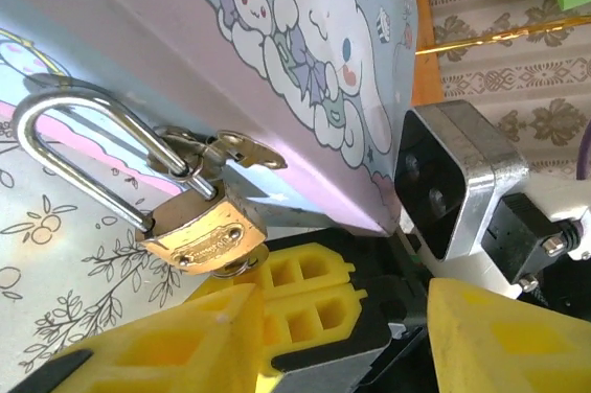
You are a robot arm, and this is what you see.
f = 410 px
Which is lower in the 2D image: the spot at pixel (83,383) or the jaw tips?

The spot at pixel (83,383).

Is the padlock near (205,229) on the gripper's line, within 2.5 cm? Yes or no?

No.

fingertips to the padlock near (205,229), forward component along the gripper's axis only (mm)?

Approx. 24 mm.

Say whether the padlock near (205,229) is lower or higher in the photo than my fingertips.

Higher.

